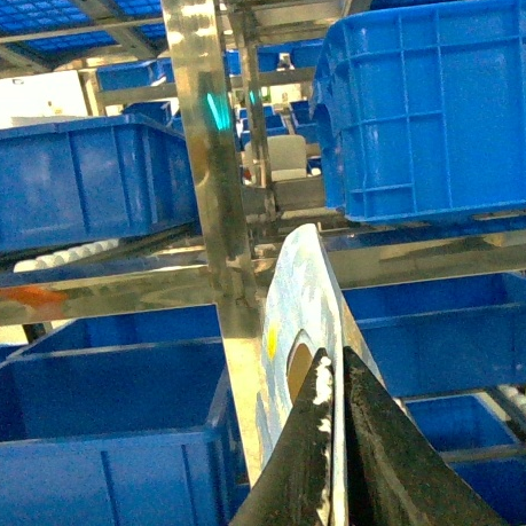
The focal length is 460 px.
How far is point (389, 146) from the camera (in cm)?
37.6
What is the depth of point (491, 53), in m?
0.360
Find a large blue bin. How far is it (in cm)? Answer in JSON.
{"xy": [106, 177], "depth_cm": 68.2}
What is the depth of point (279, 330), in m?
0.164
